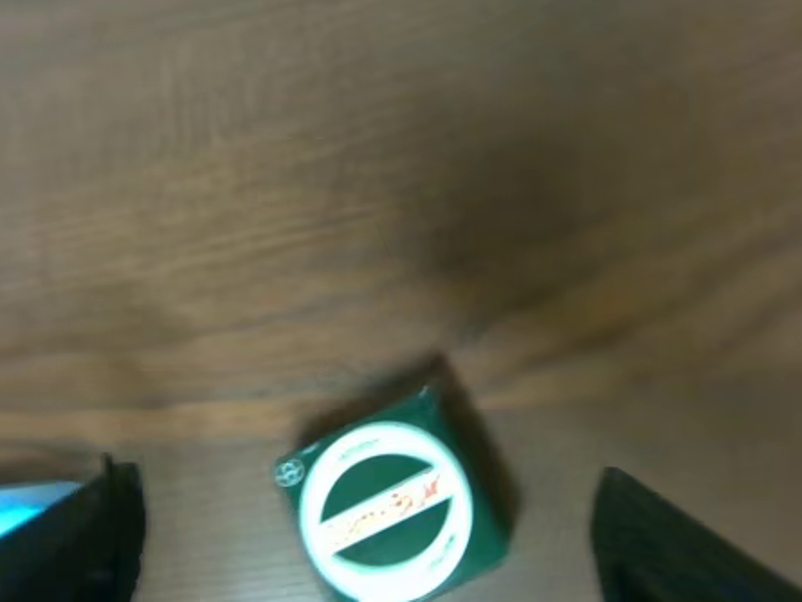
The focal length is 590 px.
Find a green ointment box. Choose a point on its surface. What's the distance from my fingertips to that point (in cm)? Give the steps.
Where the fingertips would meet: at (366, 513), depth: about 9.5 cm
Green ointment box: at (399, 527), depth: about 19.1 cm
Forward = object depth - fingertip depth = 19.1 - 9.5 = 9.6 cm
Right of the fingertips: about 1.1 cm
Down from the fingertips: about 4.0 cm
Total distance = sqrt(forward^2 + right^2 + down^2) = sqrt(9.6^2 + 1.1^2 + 4.0^2) = 10.5 cm
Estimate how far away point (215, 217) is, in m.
0.25
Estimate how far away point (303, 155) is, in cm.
24.9
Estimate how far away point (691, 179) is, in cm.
22.0
